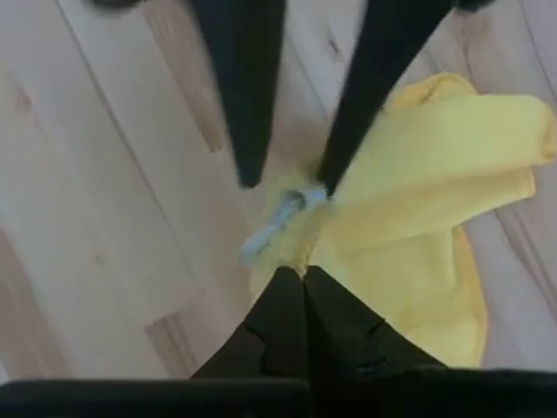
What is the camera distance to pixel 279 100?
0.295 m

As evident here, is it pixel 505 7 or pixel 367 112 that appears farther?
pixel 505 7

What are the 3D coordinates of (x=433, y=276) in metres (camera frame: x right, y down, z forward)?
(0.098, 0.043, 0.298)

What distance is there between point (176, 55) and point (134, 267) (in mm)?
137

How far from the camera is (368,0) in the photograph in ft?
0.364

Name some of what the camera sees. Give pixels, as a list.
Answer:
- small white label [275, 222]

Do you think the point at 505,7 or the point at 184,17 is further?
the point at 505,7

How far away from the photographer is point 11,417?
3.4 cm

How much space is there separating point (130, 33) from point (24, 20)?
0.216 feet

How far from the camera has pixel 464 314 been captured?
30.7 centimetres

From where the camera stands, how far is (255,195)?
0.968ft

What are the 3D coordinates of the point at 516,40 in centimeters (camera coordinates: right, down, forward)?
(16.0, -11.4, 31.5)

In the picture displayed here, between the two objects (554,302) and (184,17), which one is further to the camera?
(554,302)

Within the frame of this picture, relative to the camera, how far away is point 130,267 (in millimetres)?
285

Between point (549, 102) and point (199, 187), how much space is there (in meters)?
0.243

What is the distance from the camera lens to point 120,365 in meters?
0.286

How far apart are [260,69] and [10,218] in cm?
21.6

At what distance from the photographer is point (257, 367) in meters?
0.061
